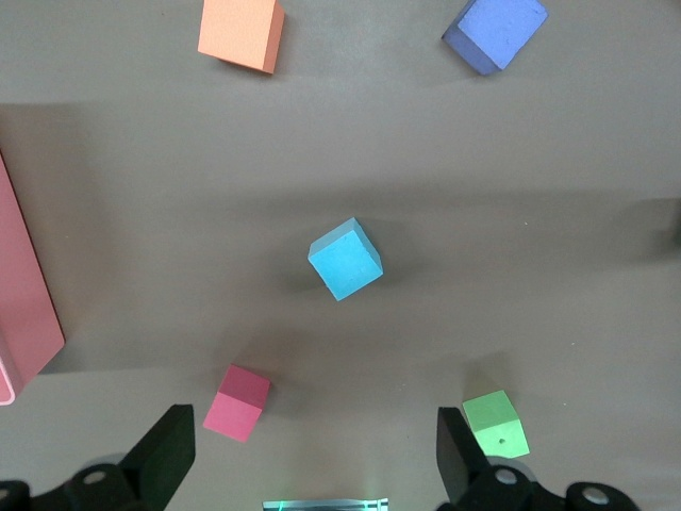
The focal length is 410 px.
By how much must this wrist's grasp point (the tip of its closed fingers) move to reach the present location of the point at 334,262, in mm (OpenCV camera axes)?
(0, -60, 274)

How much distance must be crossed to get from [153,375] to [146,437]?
1.598 feet

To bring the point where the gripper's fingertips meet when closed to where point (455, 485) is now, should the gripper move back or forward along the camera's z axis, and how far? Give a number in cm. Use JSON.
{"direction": "back", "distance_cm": 3.8}

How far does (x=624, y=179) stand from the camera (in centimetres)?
47.1

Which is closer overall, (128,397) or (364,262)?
(364,262)

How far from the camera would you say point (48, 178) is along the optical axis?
1.533 feet

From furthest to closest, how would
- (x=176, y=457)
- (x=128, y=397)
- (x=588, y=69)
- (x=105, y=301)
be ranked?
(x=128, y=397) → (x=105, y=301) → (x=588, y=69) → (x=176, y=457)

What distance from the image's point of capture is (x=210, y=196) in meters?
0.47

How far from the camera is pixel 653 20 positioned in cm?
41.8

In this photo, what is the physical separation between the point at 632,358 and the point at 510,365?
6.53 inches

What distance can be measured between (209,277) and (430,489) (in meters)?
0.46

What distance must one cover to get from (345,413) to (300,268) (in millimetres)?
225

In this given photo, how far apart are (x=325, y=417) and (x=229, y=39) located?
1.567ft

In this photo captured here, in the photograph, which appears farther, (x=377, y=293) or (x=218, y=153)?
(x=377, y=293)

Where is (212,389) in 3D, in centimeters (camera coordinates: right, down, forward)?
(-18.1, 17.7, 56.5)

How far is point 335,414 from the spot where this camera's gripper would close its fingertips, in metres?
0.44

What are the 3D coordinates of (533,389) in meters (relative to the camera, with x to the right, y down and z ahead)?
(0.262, 0.179, 0.567)

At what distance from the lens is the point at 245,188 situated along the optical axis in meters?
0.47

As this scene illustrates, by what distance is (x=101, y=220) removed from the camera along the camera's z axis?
484 millimetres

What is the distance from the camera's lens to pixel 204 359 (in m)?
0.55

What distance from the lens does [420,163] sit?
464mm

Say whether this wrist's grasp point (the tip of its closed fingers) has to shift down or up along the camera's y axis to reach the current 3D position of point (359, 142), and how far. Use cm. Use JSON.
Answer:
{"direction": "up", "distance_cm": 19.3}

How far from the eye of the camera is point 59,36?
0.42 m

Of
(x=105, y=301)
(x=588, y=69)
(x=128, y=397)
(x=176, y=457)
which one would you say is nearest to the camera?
(x=176, y=457)

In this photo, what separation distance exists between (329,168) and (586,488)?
407mm

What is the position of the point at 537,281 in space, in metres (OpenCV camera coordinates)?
(0.242, 0.027, 0.513)

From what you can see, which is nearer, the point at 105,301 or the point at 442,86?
the point at 442,86
